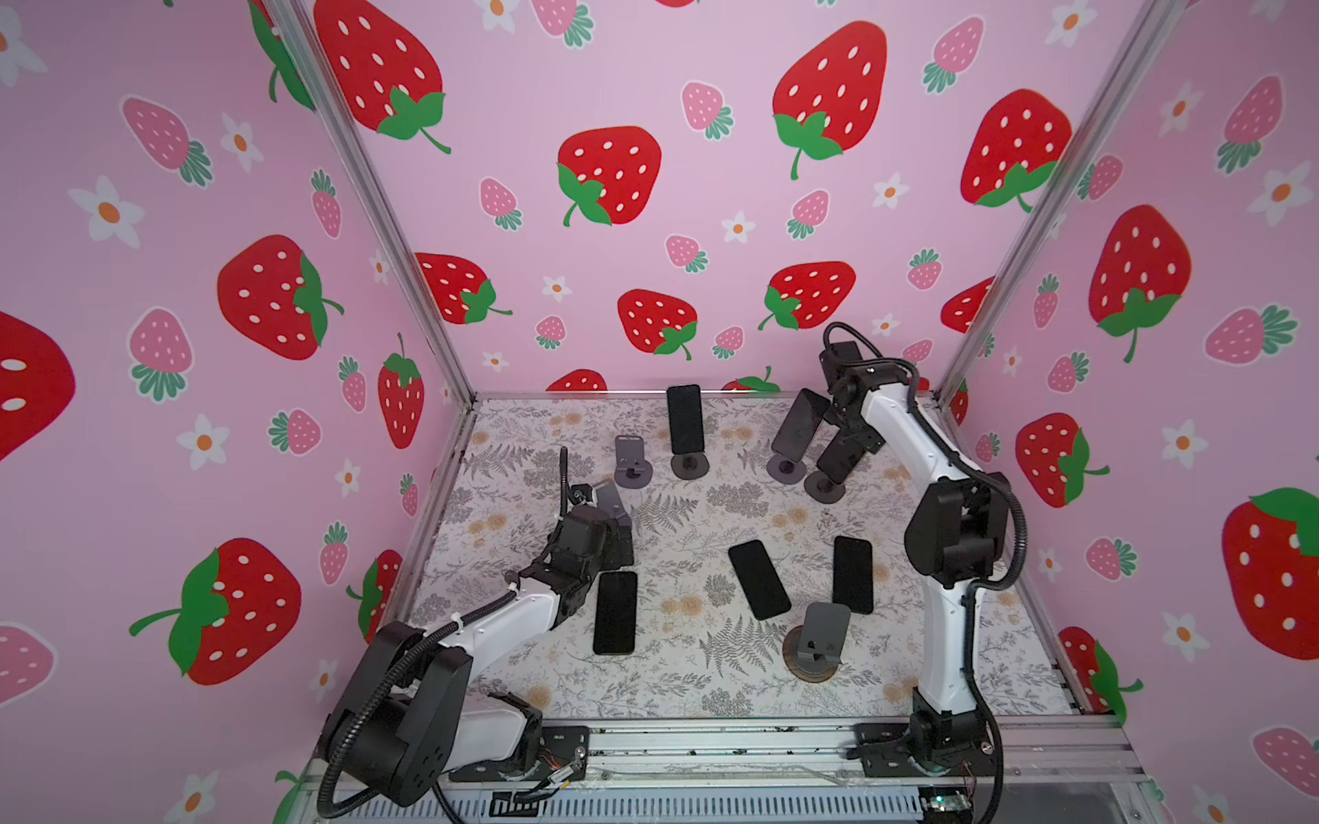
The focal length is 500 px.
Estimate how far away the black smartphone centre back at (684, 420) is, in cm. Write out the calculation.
Actual size: about 14.5 cm
Endpoints: (683, 385), (686, 454)
Apparent size = sqrt((686 - 683)^2 + (454 - 385)^2) = 69 px
Distance from the camera = focal length * actual size / apparent size = 500 * 14.5 / 69 = 105.1 cm
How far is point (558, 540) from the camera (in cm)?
70.8
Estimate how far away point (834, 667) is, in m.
0.830
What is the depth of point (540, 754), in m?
0.742
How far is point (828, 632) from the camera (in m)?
0.780
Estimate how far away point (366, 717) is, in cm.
38.1
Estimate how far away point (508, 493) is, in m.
1.057
